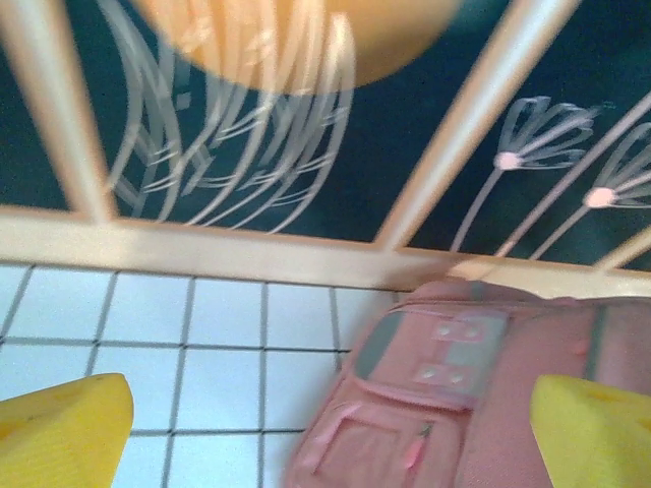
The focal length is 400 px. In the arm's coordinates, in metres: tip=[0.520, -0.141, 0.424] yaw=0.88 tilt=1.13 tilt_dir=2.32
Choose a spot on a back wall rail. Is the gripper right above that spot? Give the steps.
Back wall rail: at (203, 250)
Spot straight below the gripper: below the picture
Gap right in the picture ≈ -0.064 m
Gap up in the picture ≈ 0.275 m
Picture right, in the arm's axes = (cos(yaw), sin(yaw)) = (cos(0.88), sin(0.88)) = (0.637, 0.771)
Picture up, in the arm's axes = (-sin(yaw), cos(yaw)) = (-0.771, 0.637)
Move = gap right × picture right + gap up × picture up = -0.064 × (0.637, 0.771) + 0.275 × (-0.771, 0.637) = (-0.253, 0.126) m
New position = tip + move = (0.520, -0.141) + (-0.253, 0.126) = (0.267, -0.015) m
Distance to move = √((-0.253)² + 0.126²) = 0.283 m
Lined up (within 0.02 m)? 0.283 ≥ 0.02, so no
